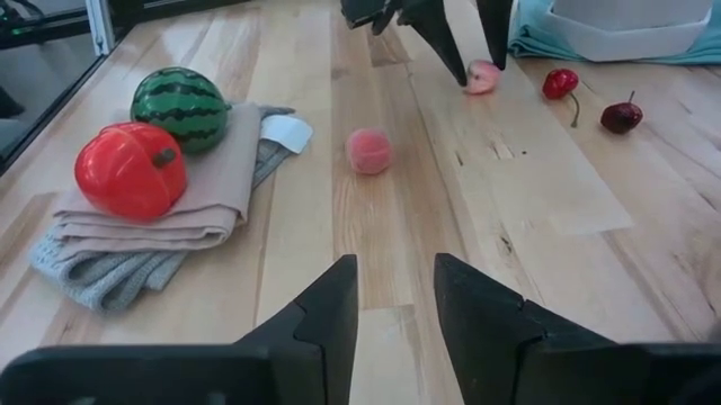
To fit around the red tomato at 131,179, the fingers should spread 0.058m.
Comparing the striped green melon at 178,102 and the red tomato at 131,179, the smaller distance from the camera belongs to the red tomato.
